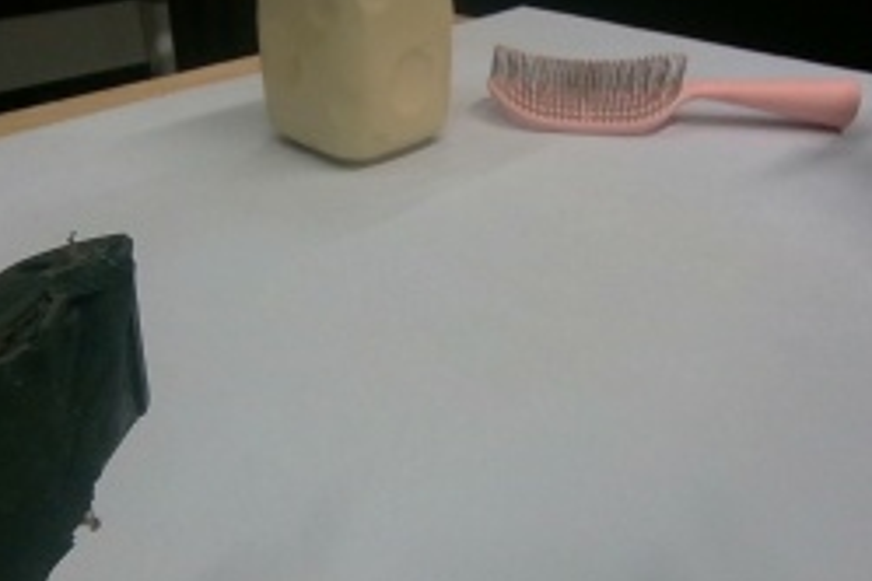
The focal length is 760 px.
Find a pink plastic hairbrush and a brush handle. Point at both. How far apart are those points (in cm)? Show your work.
Pink plastic hairbrush: pixel (572, 96), depth ≈ 46.2 cm
Brush handle: pixel (807, 99), depth ≈ 46.3 cm
Gap in the image plane ≈ 14.4 cm
Depth gap = 46.3 - 46.2 = 0.1 cm
Straight-line distance = √(gap in the image plane² + depth gap²) = √(14.4² + 0.1²) = 14.4 cm
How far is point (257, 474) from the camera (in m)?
0.209
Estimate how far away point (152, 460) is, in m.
0.212
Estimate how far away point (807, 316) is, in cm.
28.8
